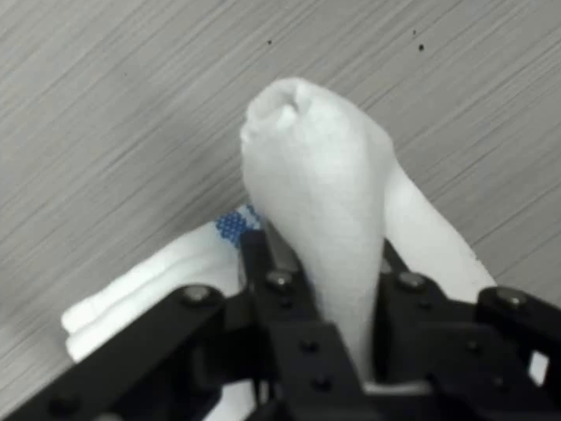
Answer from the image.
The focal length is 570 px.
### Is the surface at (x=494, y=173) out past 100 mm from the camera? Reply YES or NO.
YES

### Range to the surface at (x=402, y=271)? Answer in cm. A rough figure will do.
Roughly 14 cm from the viewpoint.

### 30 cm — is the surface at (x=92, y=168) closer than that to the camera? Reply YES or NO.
YES

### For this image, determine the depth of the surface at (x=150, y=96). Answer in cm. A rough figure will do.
Its depth is about 19 cm.

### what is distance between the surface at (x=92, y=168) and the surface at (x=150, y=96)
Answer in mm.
Roughly 33 mm in a straight line.

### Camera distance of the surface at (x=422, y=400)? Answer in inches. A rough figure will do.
4 in.

